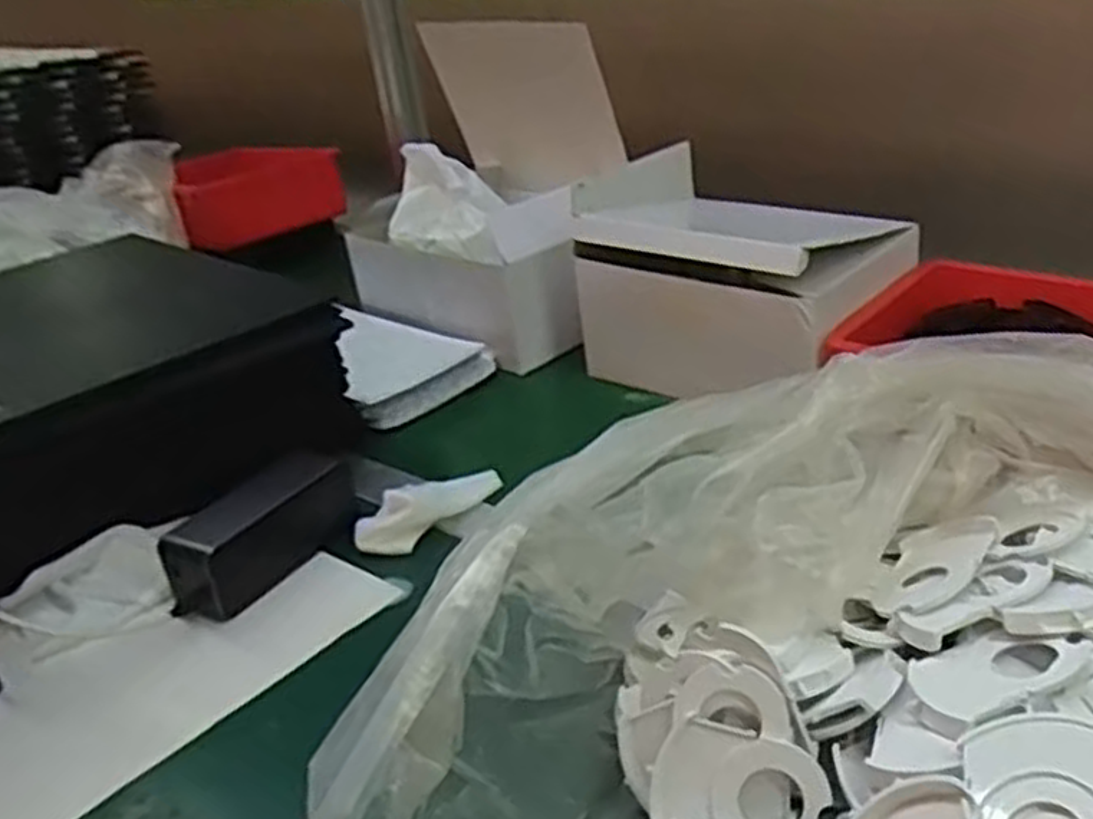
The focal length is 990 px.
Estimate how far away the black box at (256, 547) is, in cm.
69.2
